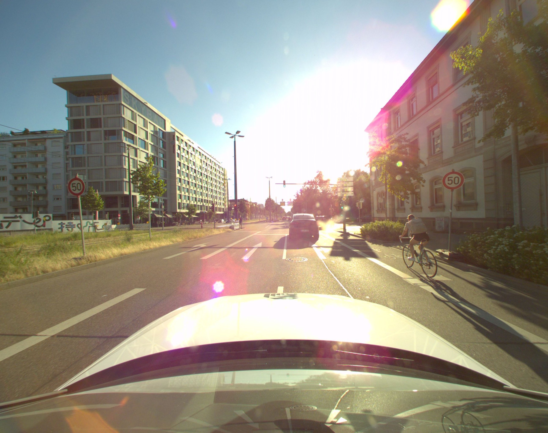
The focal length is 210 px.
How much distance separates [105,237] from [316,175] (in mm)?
65581

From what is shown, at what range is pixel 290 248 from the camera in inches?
382

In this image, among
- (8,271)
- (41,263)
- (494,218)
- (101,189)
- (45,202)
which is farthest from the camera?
(45,202)

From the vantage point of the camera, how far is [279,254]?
8.34 metres

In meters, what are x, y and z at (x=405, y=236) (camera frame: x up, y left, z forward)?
(-0.60, -3.67, 5.91)

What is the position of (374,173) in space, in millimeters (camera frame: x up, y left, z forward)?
(4962, -11667, 24674)

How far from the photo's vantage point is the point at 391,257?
7.42 metres

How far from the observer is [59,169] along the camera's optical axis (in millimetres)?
55443

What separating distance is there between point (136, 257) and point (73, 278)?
2.71m

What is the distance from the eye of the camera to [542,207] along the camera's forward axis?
8.89 metres

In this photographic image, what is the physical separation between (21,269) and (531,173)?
18.8 metres

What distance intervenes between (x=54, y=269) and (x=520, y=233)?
1270cm

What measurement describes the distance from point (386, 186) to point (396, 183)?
1.37 m

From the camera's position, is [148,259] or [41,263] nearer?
[41,263]

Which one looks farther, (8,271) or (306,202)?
(306,202)

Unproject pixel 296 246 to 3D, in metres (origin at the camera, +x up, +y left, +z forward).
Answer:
(-1.56, -0.96, 10.43)

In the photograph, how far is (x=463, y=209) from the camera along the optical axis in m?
12.4

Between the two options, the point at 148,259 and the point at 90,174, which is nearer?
the point at 148,259

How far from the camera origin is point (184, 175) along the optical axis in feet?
249

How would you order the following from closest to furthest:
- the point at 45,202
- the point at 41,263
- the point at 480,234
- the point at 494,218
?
the point at 41,263
the point at 480,234
the point at 494,218
the point at 45,202

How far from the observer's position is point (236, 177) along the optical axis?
26.6 m

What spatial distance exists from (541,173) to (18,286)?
18125mm

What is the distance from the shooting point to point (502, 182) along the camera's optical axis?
10158 millimetres
